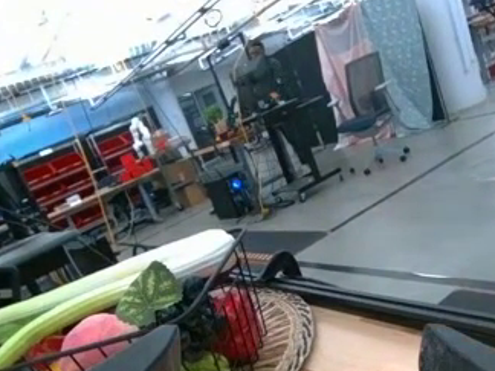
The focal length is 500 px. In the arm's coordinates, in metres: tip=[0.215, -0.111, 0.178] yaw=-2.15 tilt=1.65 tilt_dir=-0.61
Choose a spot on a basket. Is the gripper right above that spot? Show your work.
Basket: pixel (222, 322)
Spot straight below the gripper: below the picture
Error right in the picture ≈ -0.090 m
Error up in the picture ≈ 0.321 m
Picture right, in the arm's axes = (cos(yaw), sin(yaw)) = (cos(-2.15), sin(-2.15)) = (-0.547, -0.837)
Picture up, in the arm's axes = (-sin(yaw), cos(yaw)) = (0.837, -0.547)
Move = error right × picture right + error up × picture up = -0.090 × (-0.547, -0.837) + 0.321 × (0.837, -0.547) = (0.318, -0.100) m
Target = tip + move = (0.215, -0.111) + (0.318, -0.100) = (0.533, -0.211) m
Length of the move = √(0.318² + (-0.100)²) = 0.333 m
Lined up (within 0.02 m)? 0.333 ≥ 0.02, so no
